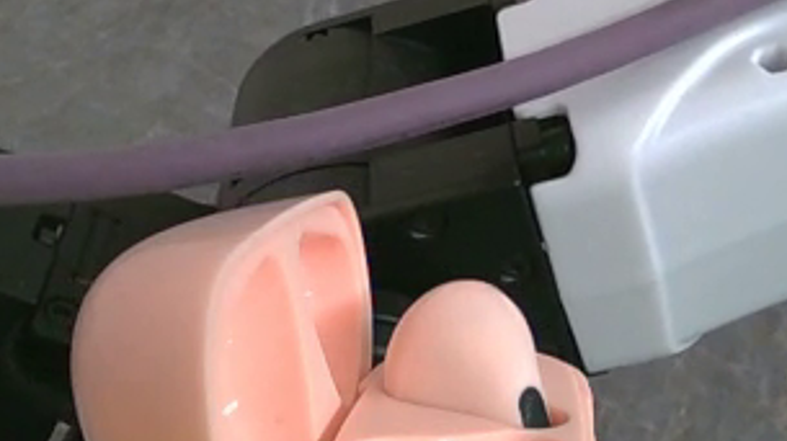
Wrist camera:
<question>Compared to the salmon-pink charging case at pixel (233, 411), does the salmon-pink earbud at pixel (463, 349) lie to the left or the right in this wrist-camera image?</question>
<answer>right</answer>
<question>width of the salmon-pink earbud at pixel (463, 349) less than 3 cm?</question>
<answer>Yes.</answer>
